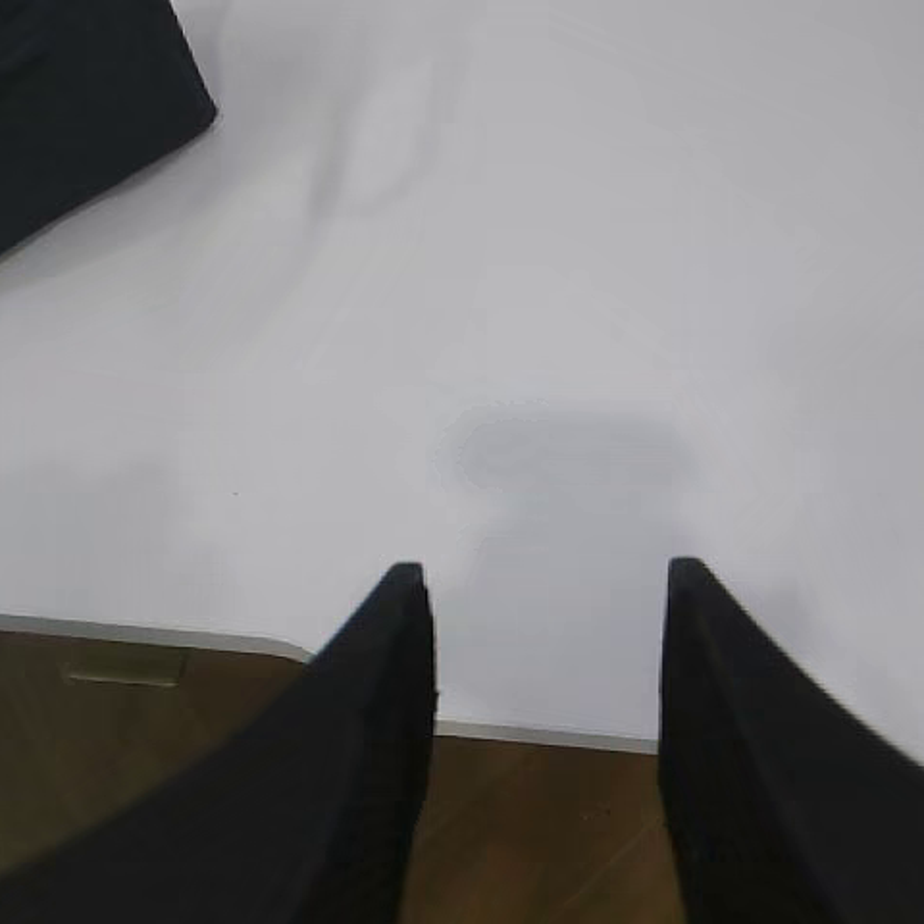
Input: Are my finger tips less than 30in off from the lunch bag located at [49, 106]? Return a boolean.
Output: True
